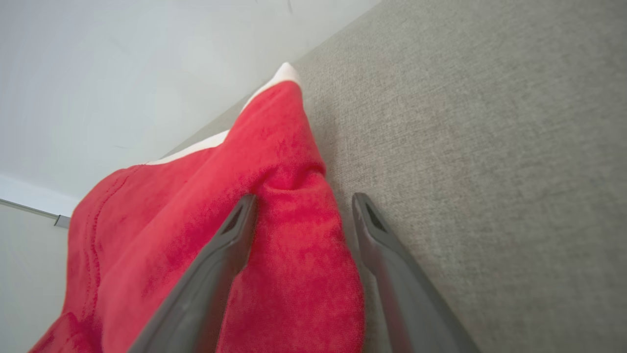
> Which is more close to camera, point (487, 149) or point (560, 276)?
Point (560, 276)
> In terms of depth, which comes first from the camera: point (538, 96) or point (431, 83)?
Point (538, 96)
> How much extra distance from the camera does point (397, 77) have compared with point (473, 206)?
4.8 centimeters
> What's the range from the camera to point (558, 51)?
8.9 centimeters
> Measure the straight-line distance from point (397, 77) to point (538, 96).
6.2 centimeters
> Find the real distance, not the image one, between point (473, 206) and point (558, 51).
7.4 centimeters
